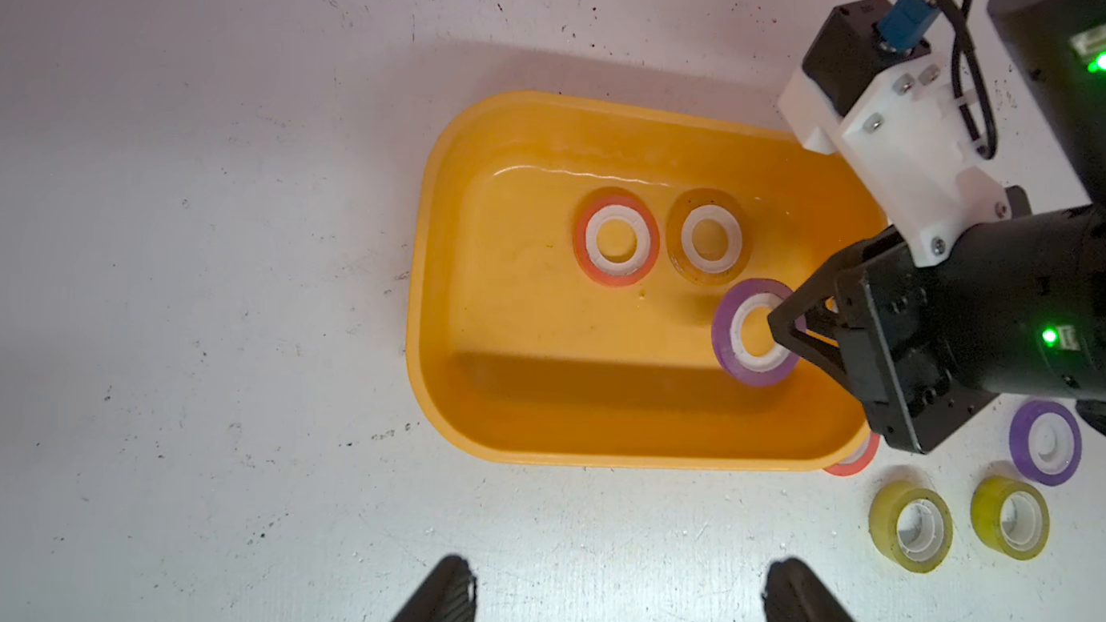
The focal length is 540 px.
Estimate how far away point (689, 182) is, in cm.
33.5
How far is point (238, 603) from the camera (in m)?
0.272
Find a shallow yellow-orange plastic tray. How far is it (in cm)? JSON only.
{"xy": [558, 367], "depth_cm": 31.5}
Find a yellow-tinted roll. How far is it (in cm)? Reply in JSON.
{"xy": [915, 547], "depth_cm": 34.5}
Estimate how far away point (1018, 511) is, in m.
0.358
